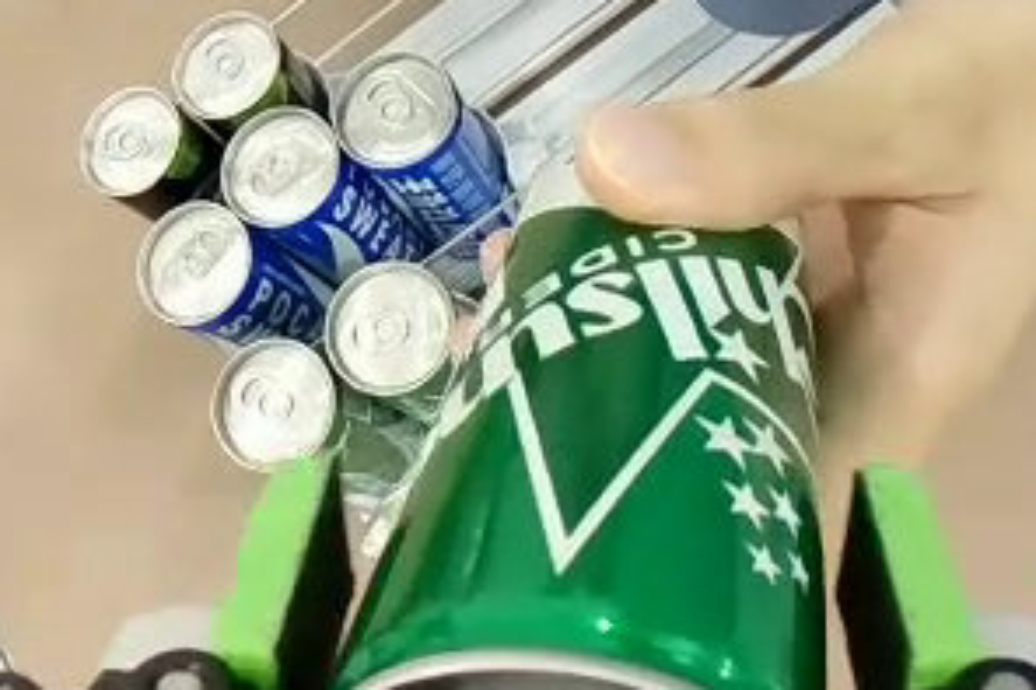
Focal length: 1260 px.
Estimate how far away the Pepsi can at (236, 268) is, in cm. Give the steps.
True span: about 4.6 cm
Edge pixels: (217, 338), (248, 230)
Span in the image = sqrt((248 - 217)^2 + (338 - 230)^2) = 112 px
Distance = focal length * true span / span in the image = 1260 * 4.6 / 112 = 51.8 cm
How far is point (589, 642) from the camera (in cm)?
9.3
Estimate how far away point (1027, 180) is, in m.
0.218
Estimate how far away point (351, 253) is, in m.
0.538
